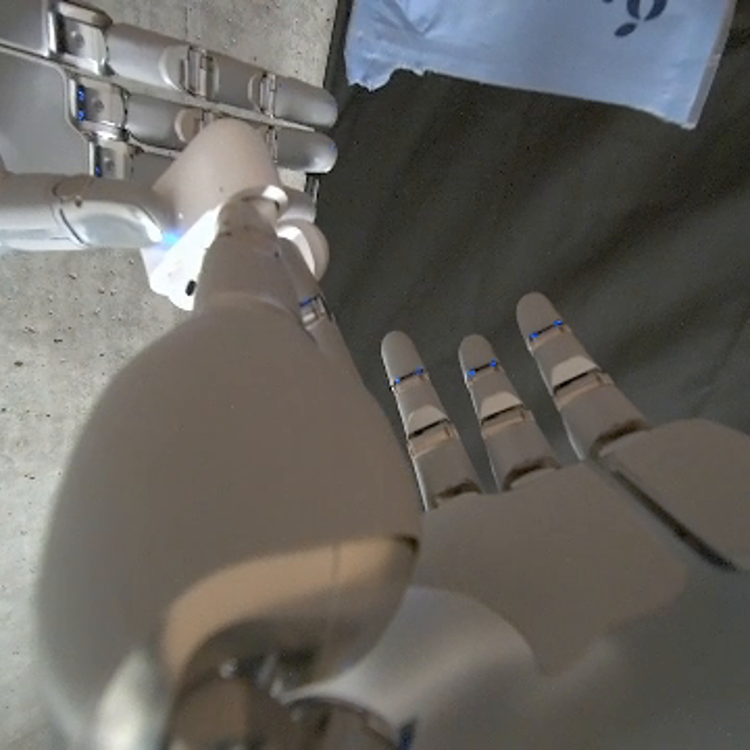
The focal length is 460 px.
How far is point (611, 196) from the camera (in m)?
0.489
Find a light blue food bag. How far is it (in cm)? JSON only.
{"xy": [628, 53], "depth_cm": 14.3}
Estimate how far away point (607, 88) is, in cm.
15.0
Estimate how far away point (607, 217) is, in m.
0.496
